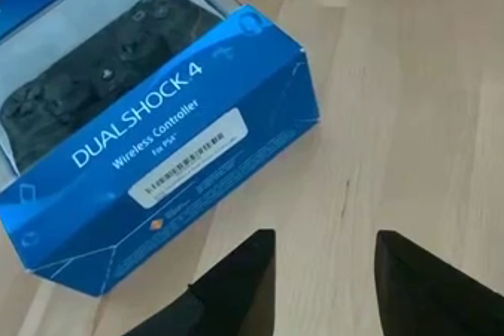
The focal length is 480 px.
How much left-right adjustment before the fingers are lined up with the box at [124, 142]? Left: 3.5 in.
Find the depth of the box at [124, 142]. 9.4 in.
